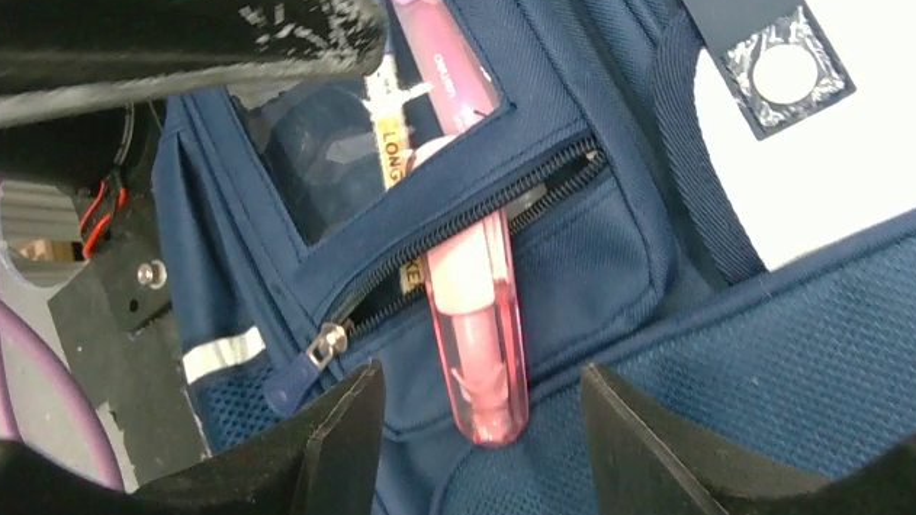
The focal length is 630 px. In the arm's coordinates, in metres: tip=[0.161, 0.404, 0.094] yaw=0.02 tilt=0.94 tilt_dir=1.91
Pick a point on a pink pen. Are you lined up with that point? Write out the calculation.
Pink pen: at (462, 92)
Where the gripper would land if it went straight down: (522, 365)
Error right in the picture: about -0.015 m
Error up in the picture: about 0.078 m
Picture right, in the arm's axes = (cos(yaw), sin(yaw)) = (cos(0.02), sin(0.02)) = (1.000, 0.020)
Picture up, in the arm's axes = (-sin(yaw), cos(yaw)) = (-0.020, 1.000)
Move = error right * picture right + error up * picture up = -0.015 * (1.000, 0.020) + 0.078 * (-0.020, 1.000) = (-0.017, 0.078) m
Target = tip + move = (0.161, 0.404) + (-0.017, 0.078) = (0.144, 0.482) m
Length of the move = sqrt((-0.017)^2 + 0.078^2) = 0.080 m
Lined up (within 0.02 m)? 0.080 >= 0.02, so no
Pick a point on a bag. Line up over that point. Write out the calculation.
Bag: at (910, 328)
Where the gripper would land if it went straight down: (522, 365)
Error right in the picture: about 0.092 m
Error up in the picture: about 0.010 m
Picture right, in the arm's axes = (cos(yaw), sin(yaw)) = (cos(0.02), sin(0.02)) = (1.000, 0.020)
Picture up, in the arm's axes = (-sin(yaw), cos(yaw)) = (-0.020, 1.000)
Move = error right * picture right + error up * picture up = 0.092 * (1.000, 0.020) + 0.010 * (-0.020, 1.000) = (0.092, 0.012) m
Target = tip + move = (0.161, 0.404) + (0.092, 0.012) = (0.253, 0.416) m
Length of the move = sqrt(0.092^2 + 0.012^2) = 0.093 m
Lined up already (within 0.02 m)? 0.093 >= 0.02, so no
